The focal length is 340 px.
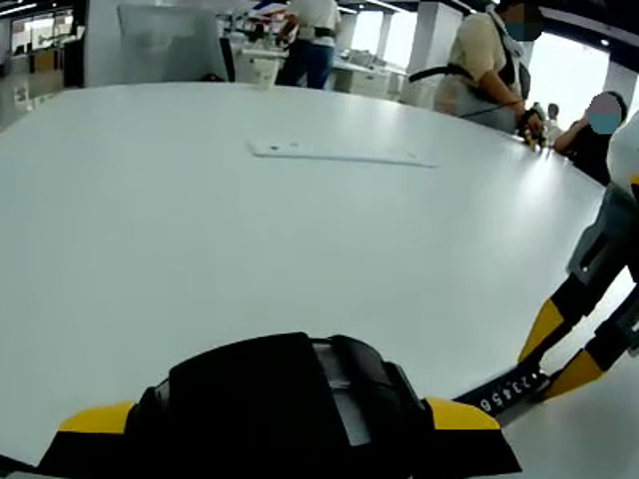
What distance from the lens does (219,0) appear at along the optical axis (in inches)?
199.01

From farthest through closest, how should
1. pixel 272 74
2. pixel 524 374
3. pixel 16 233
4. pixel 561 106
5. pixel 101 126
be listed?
pixel 561 106
pixel 272 74
pixel 101 126
pixel 16 233
pixel 524 374

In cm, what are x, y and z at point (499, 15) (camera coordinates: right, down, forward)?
(86.2, -103.5, 114.4)

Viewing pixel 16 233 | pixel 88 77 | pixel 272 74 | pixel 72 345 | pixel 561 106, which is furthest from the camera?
pixel 561 106

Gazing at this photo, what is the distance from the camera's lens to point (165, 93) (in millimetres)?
699

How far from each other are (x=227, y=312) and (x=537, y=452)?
0.708 ft

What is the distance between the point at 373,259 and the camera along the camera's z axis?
0.275 m

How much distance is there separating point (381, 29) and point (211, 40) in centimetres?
553.8

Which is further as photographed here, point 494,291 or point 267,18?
point 267,18

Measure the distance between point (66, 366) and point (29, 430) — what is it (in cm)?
4.4

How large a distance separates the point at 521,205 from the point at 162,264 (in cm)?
53.5

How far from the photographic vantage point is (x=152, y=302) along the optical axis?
0.615ft

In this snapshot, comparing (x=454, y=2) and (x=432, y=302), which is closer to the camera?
(x=432, y=302)

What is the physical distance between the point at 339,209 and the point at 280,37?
2.803m

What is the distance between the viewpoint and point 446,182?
483 mm

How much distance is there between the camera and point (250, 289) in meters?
0.217

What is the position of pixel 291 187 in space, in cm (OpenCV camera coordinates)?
(-2.9, -5.5, 35.5)

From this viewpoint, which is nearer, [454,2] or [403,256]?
[403,256]

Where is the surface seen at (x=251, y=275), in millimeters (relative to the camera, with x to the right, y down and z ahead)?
(-47, 25, 229)

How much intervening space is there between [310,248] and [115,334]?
0.527ft

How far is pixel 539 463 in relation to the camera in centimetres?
13.5

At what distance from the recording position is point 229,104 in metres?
0.652

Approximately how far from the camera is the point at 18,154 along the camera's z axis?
0.326 m
